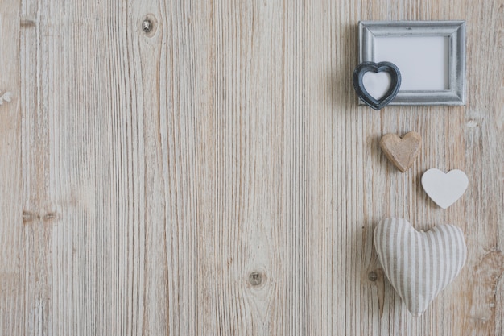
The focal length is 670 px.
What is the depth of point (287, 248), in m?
0.727
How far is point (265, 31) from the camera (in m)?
0.727
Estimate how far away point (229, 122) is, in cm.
72.9
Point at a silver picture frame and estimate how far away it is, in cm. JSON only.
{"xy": [422, 31], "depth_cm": 70.5}
